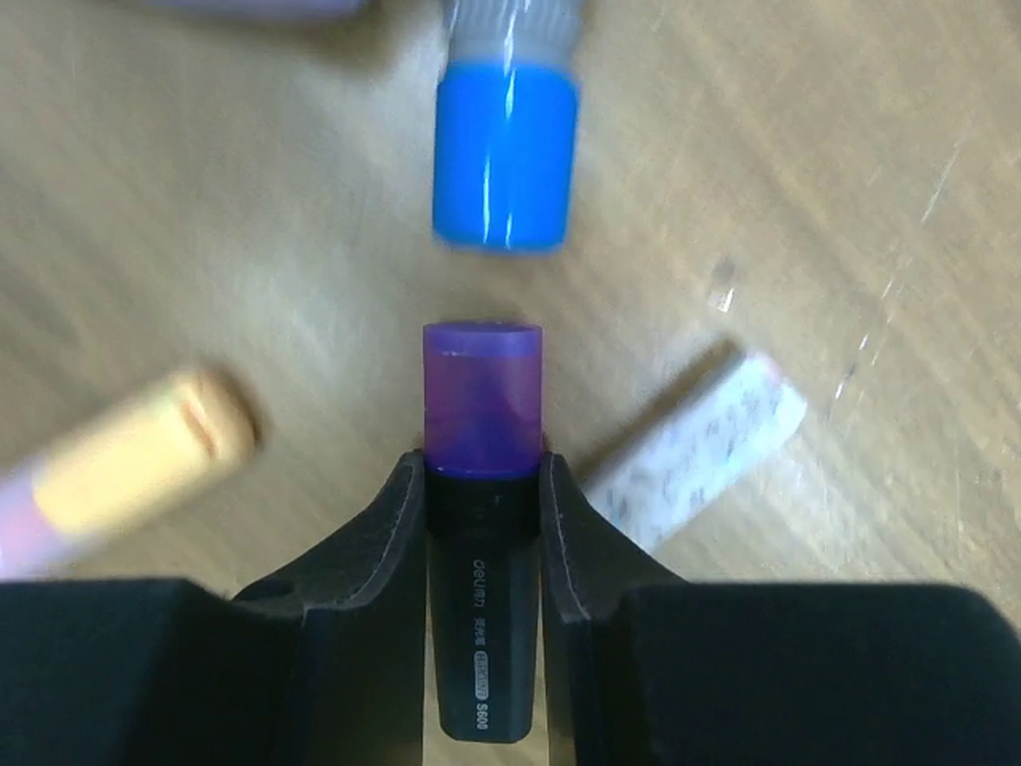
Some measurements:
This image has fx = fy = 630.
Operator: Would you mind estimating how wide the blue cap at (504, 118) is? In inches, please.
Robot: ~1.0 in
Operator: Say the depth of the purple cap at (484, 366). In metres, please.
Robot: ~0.124 m
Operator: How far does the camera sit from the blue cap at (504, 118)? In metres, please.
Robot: ~0.107 m
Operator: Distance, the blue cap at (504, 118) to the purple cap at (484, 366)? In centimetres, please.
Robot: ~4.5 cm
